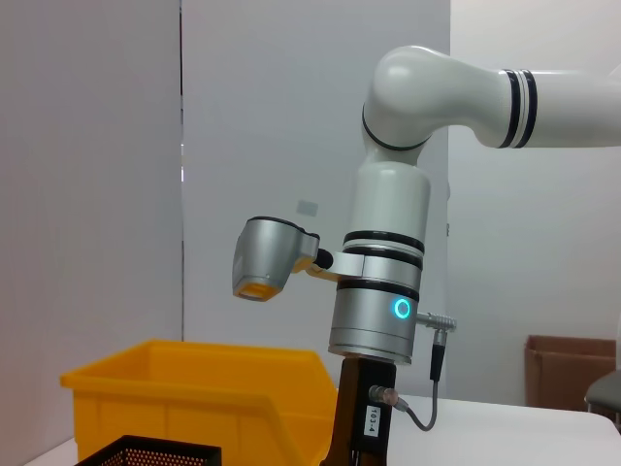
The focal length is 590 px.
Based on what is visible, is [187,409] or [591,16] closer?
[187,409]

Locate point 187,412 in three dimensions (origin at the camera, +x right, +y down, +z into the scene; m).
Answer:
(-0.091, 0.138, 0.464)

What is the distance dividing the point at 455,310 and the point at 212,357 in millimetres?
2236

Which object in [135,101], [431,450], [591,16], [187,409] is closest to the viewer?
[187,409]

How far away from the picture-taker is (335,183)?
864 mm

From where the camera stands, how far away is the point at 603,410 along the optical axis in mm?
1997

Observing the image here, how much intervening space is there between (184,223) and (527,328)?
6.781 ft

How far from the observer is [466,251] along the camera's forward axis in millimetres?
2662

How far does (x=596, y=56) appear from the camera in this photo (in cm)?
245.2

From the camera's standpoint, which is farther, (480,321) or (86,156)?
(480,321)

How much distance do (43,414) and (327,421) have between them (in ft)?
1.005

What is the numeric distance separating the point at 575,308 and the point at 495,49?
45.54 inches

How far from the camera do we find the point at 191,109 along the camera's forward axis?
909mm

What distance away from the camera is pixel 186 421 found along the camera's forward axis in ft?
1.525

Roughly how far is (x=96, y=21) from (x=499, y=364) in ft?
7.689

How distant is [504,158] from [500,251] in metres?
0.411

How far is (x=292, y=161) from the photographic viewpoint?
0.877 m

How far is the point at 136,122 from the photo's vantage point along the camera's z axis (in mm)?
796

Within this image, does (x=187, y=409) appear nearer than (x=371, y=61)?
Yes

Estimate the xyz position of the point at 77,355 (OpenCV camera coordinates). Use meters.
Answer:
(-0.259, 0.137, 0.682)

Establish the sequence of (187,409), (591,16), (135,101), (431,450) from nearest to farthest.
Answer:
(187,409) → (431,450) → (135,101) → (591,16)

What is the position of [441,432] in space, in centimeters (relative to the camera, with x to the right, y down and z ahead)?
(15.8, 22.5, 68.1)

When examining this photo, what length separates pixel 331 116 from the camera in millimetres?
860
